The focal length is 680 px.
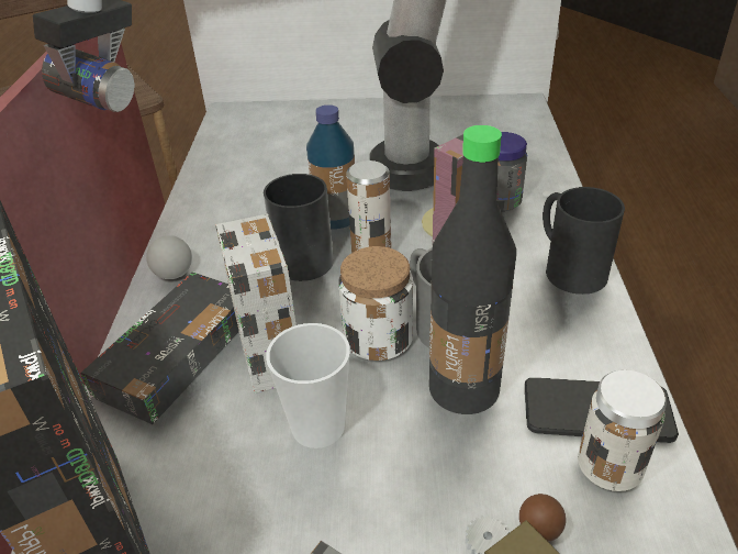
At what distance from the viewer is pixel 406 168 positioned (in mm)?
1025

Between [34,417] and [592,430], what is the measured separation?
451mm

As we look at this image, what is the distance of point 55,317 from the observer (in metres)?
1.00

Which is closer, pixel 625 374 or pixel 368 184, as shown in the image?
pixel 625 374

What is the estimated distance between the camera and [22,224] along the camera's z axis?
0.91 m

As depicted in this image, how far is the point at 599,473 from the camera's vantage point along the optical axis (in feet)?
2.03

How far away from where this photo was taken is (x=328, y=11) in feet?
3.94

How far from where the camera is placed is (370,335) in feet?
2.42

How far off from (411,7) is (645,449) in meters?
0.61

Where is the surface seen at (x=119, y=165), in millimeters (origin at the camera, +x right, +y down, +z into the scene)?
(-452, -202, 1241)

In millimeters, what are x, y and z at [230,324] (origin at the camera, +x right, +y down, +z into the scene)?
(-161, 55, 793)

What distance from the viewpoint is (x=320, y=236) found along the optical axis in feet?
2.80

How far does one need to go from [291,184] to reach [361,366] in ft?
0.87

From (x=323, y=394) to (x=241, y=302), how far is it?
0.399ft

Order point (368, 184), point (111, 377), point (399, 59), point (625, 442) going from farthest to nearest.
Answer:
1. point (399, 59)
2. point (368, 184)
3. point (111, 377)
4. point (625, 442)

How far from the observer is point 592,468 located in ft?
2.04

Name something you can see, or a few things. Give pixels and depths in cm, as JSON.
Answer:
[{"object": "ball", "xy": [544, 516], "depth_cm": 57.2}, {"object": "cup", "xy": [316, 398], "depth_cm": 62.1}, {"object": "jar", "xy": [622, 430], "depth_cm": 57.5}, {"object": "gear", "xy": [483, 531], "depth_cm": 59.5}]

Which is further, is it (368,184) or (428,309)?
(368,184)
